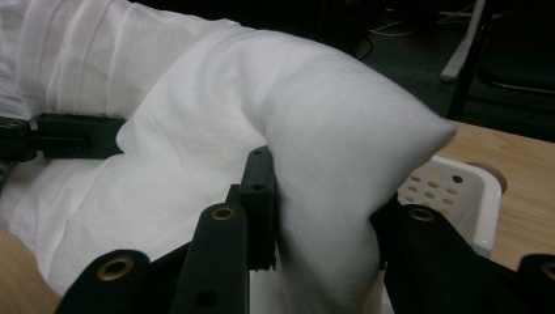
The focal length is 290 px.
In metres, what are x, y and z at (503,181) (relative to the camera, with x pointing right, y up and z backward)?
(0.239, -0.026, -0.298)

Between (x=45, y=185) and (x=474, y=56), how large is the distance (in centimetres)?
92.8

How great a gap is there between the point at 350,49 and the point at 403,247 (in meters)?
1.747

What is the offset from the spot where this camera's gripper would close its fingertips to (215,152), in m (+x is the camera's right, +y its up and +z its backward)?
(-0.035, 0.008, -0.009)

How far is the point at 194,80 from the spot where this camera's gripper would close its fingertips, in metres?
0.075

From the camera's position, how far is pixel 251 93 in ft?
0.353

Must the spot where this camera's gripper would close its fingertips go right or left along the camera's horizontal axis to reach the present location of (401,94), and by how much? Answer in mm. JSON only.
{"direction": "right", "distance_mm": 23}

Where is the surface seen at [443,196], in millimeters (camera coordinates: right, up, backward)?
(148, -36, -253)

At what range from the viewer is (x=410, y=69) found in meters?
1.479

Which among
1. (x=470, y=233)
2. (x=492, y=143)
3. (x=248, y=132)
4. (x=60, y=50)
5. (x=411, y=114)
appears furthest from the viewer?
(x=492, y=143)

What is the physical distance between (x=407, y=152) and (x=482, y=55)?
86.9 cm

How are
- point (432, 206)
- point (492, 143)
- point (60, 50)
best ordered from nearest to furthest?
point (60, 50), point (432, 206), point (492, 143)

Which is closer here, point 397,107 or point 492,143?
point 397,107

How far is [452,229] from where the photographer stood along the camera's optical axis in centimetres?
6.5

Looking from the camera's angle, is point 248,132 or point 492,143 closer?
point 248,132

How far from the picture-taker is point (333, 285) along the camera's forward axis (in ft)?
0.252

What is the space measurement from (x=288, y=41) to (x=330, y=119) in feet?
0.161

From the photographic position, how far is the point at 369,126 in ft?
0.231

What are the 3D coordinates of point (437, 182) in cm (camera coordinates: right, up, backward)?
(14.0, -2.3, -24.7)

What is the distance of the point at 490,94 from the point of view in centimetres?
121.5

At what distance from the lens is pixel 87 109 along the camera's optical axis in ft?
0.498

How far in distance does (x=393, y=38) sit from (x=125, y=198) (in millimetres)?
1919

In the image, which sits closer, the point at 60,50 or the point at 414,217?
the point at 414,217

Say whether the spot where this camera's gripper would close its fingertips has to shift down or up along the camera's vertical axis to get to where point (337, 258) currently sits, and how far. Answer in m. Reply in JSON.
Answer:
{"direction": "down", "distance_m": 0.020}

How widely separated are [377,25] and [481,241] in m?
1.950

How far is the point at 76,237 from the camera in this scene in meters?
0.139

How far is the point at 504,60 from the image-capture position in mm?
702
